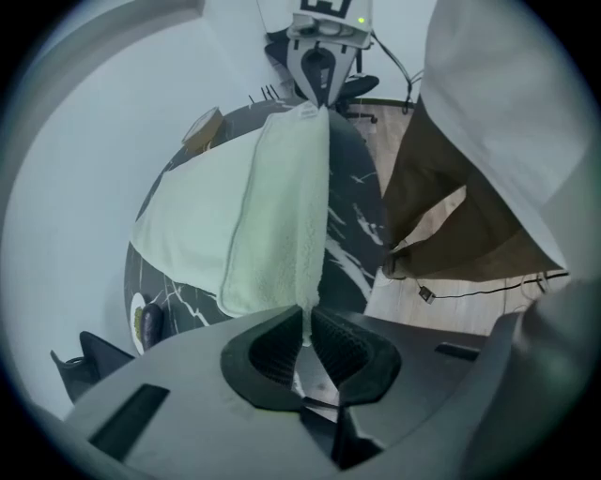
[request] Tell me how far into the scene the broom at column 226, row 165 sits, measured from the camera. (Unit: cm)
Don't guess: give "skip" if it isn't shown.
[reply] skip
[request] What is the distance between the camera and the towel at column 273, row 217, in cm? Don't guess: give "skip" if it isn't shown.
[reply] 14.9 cm
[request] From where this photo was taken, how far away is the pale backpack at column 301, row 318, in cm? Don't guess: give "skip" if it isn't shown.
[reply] skip
